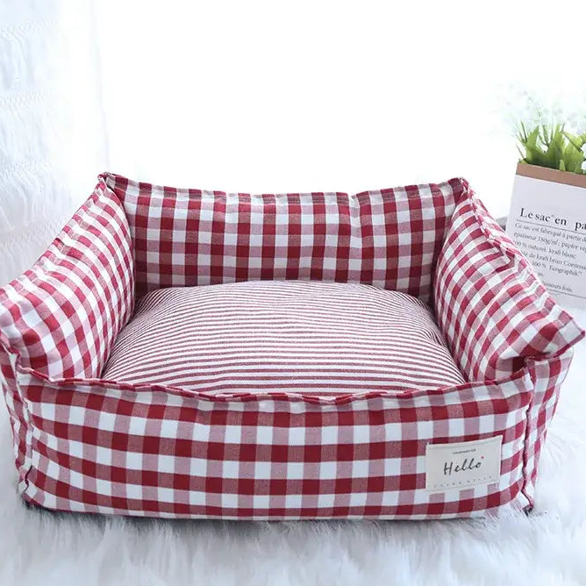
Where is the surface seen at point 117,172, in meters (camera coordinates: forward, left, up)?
(1.98, 0.41, 0.28)

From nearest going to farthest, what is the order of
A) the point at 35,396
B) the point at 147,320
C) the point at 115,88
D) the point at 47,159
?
the point at 35,396 → the point at 147,320 → the point at 47,159 → the point at 115,88

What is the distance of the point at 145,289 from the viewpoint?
1444mm

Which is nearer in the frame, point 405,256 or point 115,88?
point 405,256

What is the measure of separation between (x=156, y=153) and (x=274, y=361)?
0.99m

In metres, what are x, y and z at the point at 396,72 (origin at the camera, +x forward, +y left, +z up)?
(1.90, -0.23, 0.49)

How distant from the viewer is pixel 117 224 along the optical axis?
4.42 ft

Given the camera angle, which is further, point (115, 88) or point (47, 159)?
point (115, 88)

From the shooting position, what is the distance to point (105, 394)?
0.98 meters

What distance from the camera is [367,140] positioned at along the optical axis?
1.98m

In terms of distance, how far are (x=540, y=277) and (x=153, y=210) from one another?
2.60ft

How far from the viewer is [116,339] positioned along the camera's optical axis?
1263mm

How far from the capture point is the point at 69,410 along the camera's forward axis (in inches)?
38.5

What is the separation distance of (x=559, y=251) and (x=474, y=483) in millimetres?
779

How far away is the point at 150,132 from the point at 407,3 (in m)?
0.63

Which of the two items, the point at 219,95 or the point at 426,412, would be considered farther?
the point at 219,95

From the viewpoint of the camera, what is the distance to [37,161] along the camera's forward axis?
1.51m

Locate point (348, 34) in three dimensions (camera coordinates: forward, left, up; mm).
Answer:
(1850, -121, 560)

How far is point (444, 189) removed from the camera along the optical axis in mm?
1446

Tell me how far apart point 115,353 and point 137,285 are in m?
0.25

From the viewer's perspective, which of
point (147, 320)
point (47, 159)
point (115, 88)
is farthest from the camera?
point (115, 88)

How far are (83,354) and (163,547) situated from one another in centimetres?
27

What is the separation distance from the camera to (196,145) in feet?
6.44
